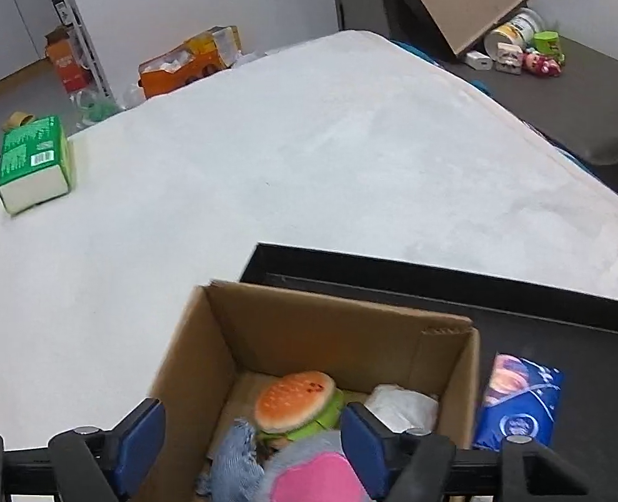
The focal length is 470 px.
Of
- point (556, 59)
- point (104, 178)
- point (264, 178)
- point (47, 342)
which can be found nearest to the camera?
point (47, 342)

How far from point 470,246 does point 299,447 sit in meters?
0.226

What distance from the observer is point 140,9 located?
1224 mm

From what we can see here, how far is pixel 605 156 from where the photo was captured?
467 mm

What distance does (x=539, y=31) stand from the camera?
672 mm

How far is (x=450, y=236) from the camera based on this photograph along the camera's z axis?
14.49 inches

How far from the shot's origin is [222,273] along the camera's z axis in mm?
371

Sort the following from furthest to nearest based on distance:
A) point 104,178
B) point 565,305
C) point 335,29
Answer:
point 335,29 → point 104,178 → point 565,305

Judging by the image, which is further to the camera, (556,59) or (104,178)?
(556,59)

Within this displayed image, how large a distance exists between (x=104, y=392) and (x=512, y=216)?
1.173 feet

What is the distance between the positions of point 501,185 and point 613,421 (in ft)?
0.761

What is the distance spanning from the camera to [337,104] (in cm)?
53.5

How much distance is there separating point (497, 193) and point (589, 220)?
3.50 inches

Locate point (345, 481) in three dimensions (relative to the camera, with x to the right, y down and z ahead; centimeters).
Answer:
(1.7, 9.5, 17.7)

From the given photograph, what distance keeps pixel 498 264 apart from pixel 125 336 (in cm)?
29.6

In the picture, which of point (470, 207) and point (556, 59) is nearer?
point (470, 207)

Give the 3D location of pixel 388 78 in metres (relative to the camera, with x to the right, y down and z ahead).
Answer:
(0.105, -0.220, 0.561)

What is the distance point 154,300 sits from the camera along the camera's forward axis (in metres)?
0.361

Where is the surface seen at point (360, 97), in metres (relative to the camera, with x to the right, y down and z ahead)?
(0.065, -0.186, 0.541)

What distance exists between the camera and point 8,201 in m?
0.476

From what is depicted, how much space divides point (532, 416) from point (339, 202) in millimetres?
246

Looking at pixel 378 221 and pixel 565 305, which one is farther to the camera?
pixel 378 221

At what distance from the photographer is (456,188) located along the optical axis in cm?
40.8
